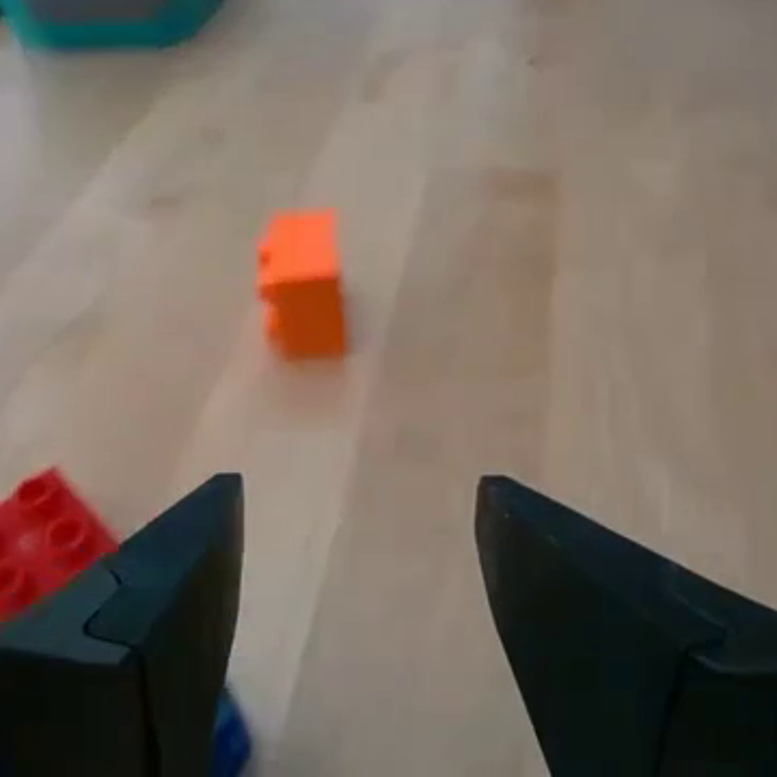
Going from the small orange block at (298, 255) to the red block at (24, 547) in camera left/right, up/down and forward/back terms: 62 mm to the left, 74 mm down and 43 mm back.
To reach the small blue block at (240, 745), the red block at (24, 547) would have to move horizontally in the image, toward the right.
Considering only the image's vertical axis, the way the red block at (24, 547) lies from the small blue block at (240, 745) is up.
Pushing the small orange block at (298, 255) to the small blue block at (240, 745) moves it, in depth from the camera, closer
